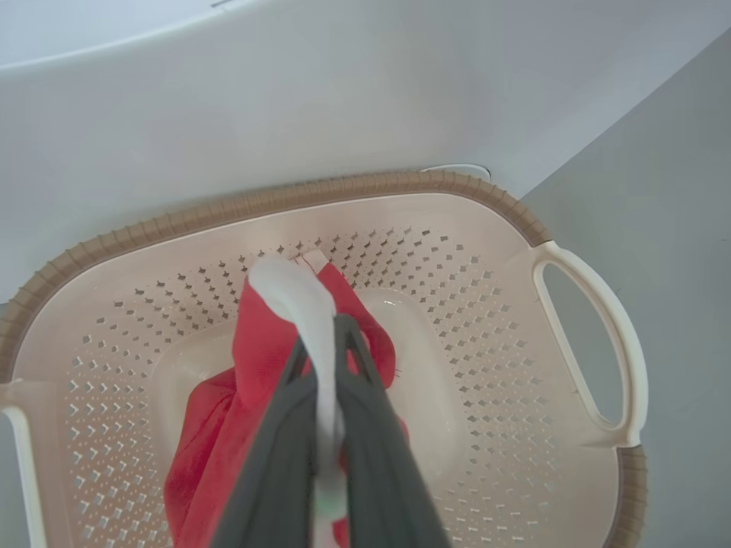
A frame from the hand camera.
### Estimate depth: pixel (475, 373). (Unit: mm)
248

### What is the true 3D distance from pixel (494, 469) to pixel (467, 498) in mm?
27

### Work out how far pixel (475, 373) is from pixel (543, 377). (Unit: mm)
48

